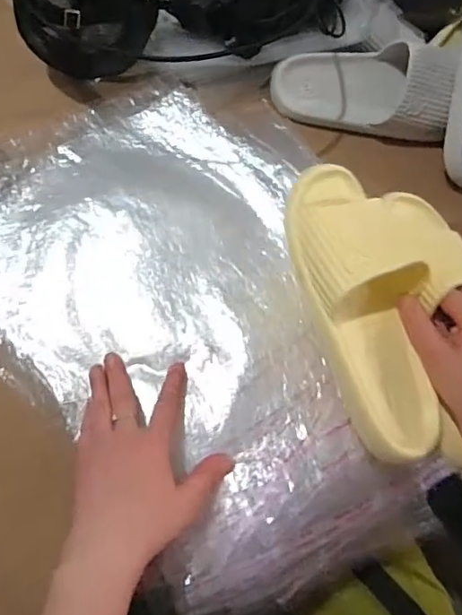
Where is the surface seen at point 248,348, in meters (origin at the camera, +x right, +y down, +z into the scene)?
(0.019, 0.037, 0.515)

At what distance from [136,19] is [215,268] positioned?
363mm

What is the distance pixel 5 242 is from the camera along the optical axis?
53.2 cm

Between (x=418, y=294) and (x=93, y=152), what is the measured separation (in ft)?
1.302

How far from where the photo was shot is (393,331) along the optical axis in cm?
45.0

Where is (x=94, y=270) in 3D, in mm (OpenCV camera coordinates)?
(-142, -42, 530)

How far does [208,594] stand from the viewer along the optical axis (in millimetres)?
454

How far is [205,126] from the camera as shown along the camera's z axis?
1.949ft

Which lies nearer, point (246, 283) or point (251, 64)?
point (246, 283)

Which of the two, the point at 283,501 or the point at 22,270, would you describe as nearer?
the point at 283,501

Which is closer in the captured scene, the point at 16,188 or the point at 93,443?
the point at 93,443

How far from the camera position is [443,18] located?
65.4 cm

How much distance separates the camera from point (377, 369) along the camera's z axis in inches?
17.00

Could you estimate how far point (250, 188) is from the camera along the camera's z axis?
57.2 centimetres

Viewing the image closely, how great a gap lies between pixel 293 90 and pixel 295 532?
506mm

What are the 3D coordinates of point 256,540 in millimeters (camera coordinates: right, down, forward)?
(22, 188, 462)

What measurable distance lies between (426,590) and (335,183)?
1.455 ft

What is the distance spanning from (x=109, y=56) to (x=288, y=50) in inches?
9.54

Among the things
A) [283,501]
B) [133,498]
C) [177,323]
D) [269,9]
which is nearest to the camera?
[133,498]

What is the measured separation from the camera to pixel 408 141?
62.1 cm

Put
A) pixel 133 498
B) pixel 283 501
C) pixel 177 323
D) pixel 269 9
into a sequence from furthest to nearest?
pixel 269 9, pixel 177 323, pixel 283 501, pixel 133 498

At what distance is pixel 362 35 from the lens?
0.631 metres

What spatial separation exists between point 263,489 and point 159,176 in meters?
0.341
